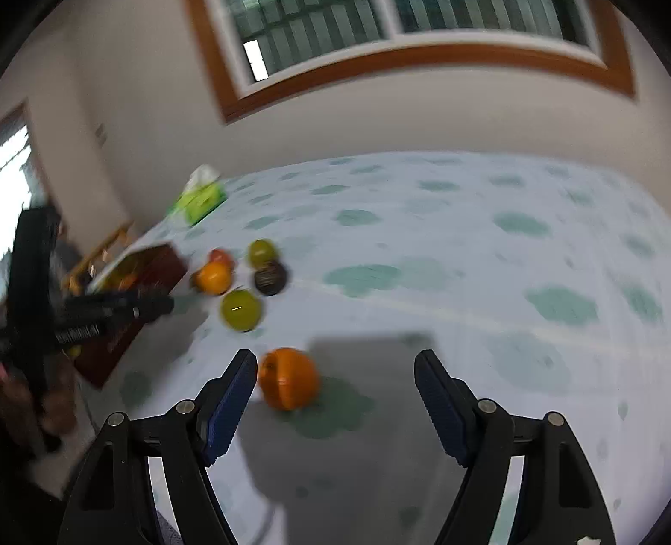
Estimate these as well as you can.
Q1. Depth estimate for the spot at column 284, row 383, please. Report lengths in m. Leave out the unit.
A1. 0.14

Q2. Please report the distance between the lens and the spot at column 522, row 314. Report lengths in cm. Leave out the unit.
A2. 16

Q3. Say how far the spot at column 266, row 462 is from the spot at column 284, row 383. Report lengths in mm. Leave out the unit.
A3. 55

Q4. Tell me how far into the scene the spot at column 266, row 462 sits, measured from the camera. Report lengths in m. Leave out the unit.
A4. 0.12

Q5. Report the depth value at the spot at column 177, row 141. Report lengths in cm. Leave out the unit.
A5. 114

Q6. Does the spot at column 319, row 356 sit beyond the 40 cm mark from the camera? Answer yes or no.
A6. No

